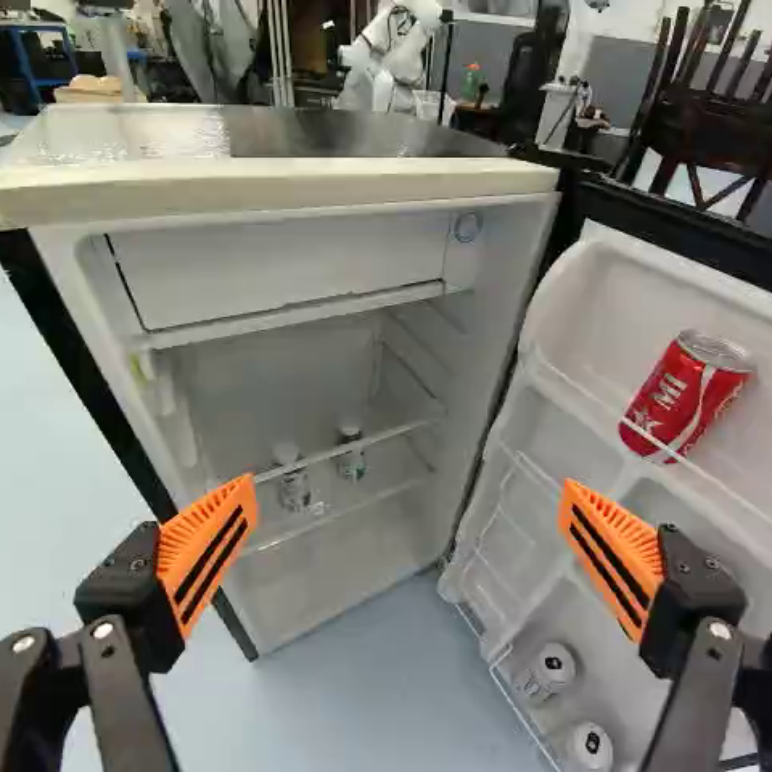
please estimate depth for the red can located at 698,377 27.8 cm
